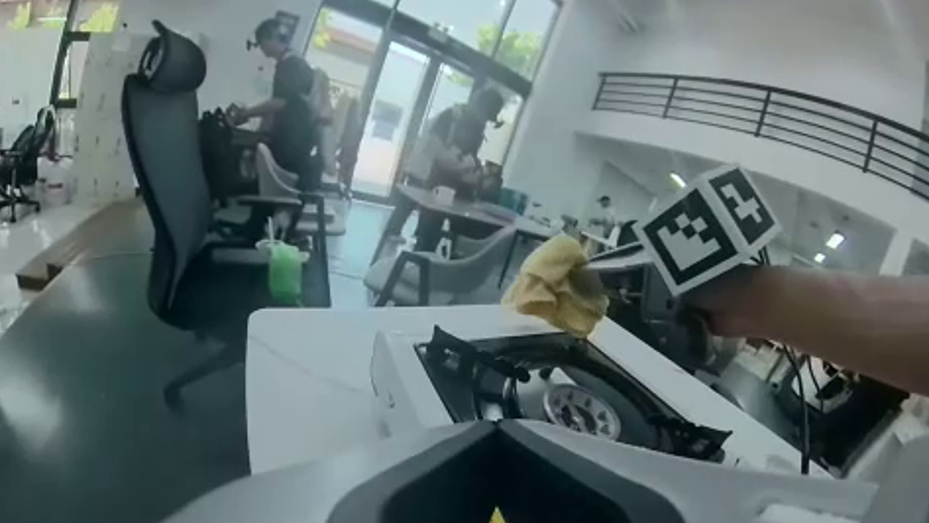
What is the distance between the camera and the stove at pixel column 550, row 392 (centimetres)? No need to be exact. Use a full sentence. The stove at pixel column 550, row 392 is at a depth of 25 cm.
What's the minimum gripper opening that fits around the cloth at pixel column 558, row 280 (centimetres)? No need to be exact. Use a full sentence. In reality, the cloth at pixel column 558, row 280 is 11 cm wide.
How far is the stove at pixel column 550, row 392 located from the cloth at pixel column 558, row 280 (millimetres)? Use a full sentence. The direct distance between the stove at pixel column 550, row 392 and the cloth at pixel column 558, row 280 works out to 128 mm.
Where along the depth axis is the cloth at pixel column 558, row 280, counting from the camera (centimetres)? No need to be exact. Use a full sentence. The range from the camera to the cloth at pixel column 558, row 280 is 33 cm.
